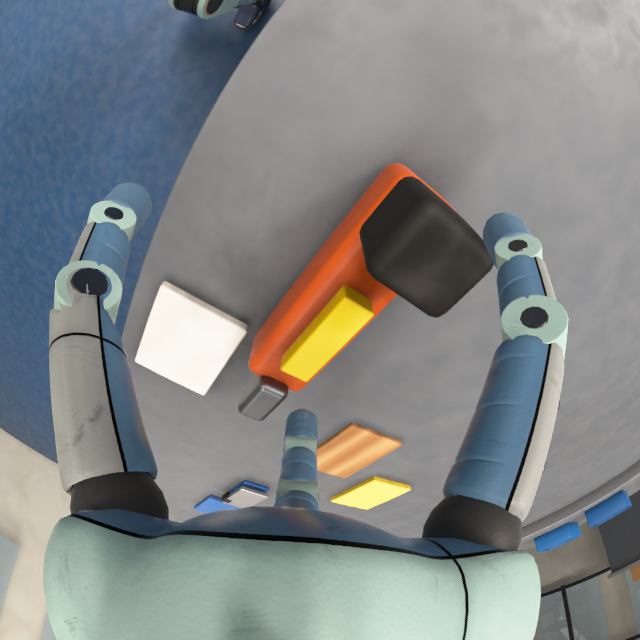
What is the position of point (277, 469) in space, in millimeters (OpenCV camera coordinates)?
(-67, 236, 483)

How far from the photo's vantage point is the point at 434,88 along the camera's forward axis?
0.568 feet

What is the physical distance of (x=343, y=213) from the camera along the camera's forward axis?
0.23m

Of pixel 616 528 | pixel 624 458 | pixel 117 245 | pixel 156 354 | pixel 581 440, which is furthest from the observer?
pixel 616 528

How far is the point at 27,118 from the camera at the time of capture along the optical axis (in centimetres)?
78.0

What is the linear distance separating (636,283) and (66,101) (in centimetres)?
160.9

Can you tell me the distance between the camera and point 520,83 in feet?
0.53

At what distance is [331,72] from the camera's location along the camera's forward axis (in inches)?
6.73

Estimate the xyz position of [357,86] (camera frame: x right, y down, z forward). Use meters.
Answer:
(0.024, -0.152, 0.176)

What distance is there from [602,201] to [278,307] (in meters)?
0.31

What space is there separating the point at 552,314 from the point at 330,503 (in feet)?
2.05

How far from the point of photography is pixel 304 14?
145mm

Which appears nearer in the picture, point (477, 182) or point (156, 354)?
point (477, 182)

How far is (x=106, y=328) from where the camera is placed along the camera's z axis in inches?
2.39

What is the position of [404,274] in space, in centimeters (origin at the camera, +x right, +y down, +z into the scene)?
(4.0, -2.1, 15.1)

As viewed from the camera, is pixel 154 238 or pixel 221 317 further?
pixel 221 317

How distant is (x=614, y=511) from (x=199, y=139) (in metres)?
2.54

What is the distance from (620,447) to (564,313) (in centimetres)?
85.8

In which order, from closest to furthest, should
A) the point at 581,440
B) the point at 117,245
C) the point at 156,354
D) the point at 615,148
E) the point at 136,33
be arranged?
1. the point at 117,245
2. the point at 615,148
3. the point at 156,354
4. the point at 581,440
5. the point at 136,33

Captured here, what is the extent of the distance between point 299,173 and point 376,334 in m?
0.16

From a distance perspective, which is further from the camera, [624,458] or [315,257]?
[624,458]

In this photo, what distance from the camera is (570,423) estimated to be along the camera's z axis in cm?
41.8

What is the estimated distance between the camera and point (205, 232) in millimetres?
244
